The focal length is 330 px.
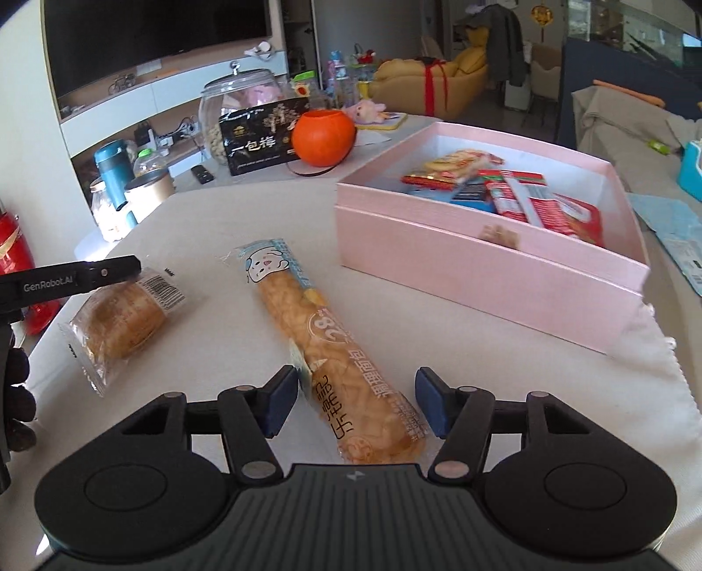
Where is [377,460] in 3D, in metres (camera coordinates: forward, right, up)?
(0.107, 0.008, -0.059)

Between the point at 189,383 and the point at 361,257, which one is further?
the point at 361,257

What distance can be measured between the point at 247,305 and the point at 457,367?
5.77 inches

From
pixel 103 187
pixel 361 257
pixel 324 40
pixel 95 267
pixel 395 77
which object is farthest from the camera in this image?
pixel 324 40

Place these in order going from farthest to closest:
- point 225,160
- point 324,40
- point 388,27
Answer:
point 388,27 > point 324,40 > point 225,160

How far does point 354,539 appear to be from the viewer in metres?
0.039

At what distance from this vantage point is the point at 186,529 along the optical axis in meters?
0.036

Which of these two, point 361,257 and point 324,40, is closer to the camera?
point 361,257

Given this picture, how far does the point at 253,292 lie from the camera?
232mm

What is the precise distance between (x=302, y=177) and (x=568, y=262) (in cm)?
65.0

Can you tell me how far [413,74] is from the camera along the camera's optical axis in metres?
1.490

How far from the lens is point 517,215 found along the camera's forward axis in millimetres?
213

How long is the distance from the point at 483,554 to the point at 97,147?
2.095 metres

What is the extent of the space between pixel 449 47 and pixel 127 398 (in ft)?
21.780

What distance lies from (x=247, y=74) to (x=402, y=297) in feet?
2.857

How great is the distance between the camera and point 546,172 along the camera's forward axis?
28.3 centimetres

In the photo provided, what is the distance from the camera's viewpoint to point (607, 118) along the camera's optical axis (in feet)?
3.429

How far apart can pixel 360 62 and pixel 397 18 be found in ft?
4.509

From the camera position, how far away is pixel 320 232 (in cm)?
28.5

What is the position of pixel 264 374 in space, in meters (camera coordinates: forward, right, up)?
(0.179, -0.052, -0.045)

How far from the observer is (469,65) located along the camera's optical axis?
57.51 inches

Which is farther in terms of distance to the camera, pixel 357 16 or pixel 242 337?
pixel 357 16

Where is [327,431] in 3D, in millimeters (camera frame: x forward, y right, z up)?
(150, -14, -66)
